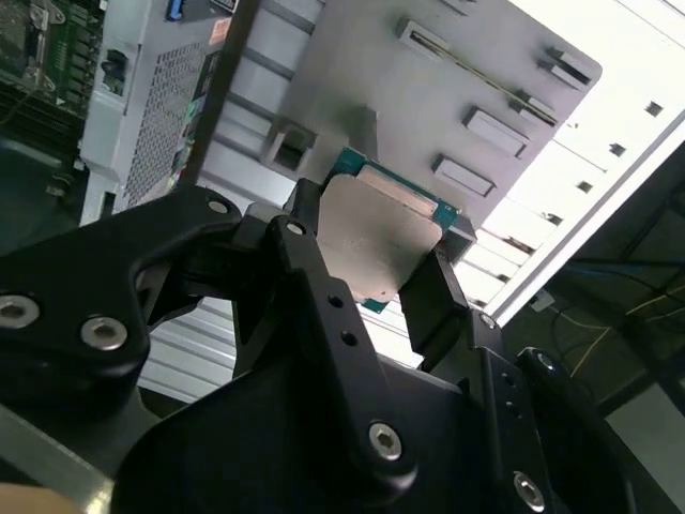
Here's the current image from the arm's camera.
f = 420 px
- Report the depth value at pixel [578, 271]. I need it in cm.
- 131.4 centimetres
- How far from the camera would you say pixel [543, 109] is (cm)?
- 32.9 centimetres
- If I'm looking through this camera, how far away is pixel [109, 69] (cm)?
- 19.5 centimetres
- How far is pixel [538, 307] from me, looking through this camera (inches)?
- 58.2 inches
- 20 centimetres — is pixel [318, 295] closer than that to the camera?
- Yes
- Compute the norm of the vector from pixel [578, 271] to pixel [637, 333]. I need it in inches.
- 14.5 inches
